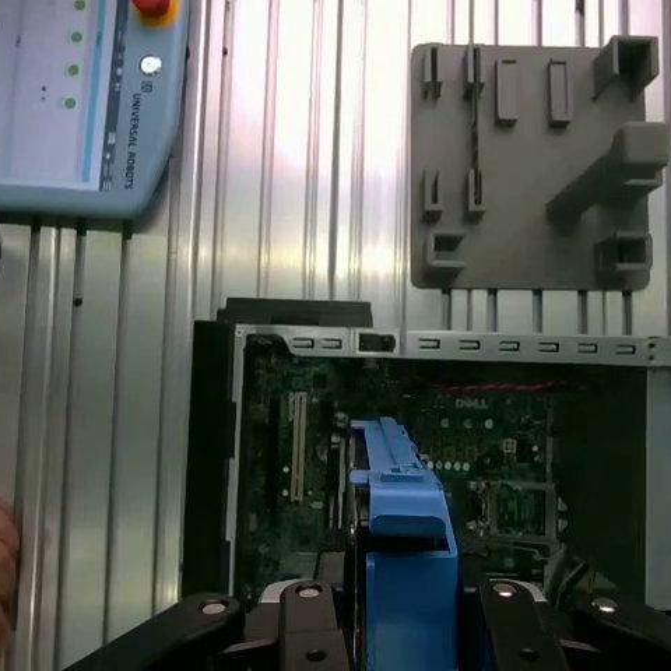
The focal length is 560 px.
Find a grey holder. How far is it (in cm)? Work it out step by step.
Pixel: (538, 161)
Edges: (540, 48), (540, 288)
Apparent span = 288 - 48 = 240 px
Actual span ~ 21.5 cm
Depth = focal length * actual span / apparent span = 560 * 21.5 / 240 = 50.2 cm
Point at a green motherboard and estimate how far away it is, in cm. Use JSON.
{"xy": [480, 427], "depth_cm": 45.7}
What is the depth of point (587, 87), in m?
0.487
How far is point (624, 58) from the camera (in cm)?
47.1
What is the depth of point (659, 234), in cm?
48.9
